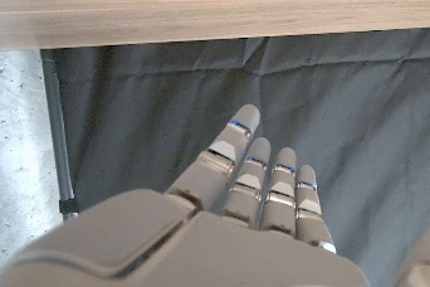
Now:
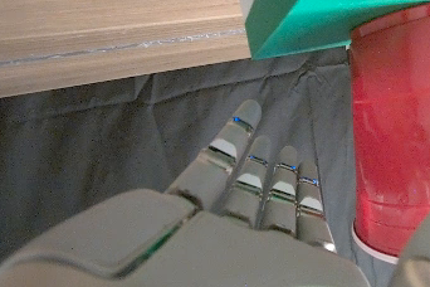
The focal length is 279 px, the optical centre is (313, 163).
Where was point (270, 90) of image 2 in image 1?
[406, 77]
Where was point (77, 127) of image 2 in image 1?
[178, 90]
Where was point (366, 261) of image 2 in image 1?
out of view
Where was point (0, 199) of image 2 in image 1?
[98, 155]
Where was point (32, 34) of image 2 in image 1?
out of view
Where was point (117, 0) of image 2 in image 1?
out of view
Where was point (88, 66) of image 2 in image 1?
[194, 6]
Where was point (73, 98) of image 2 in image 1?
[180, 56]
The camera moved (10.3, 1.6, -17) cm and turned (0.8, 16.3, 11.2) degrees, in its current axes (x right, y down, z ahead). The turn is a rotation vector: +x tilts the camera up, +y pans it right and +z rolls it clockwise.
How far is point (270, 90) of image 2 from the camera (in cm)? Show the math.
Same point in image 1: (406, 77)
Lens distortion: small, but non-square pixels can throw off triangulation
Depth by eye ≈ 74.4 cm
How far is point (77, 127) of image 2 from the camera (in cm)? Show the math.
Same point in image 1: (178, 90)
Lens distortion: small, but non-square pixels can throw off triangulation
Depth by eye ≈ 58.3 cm
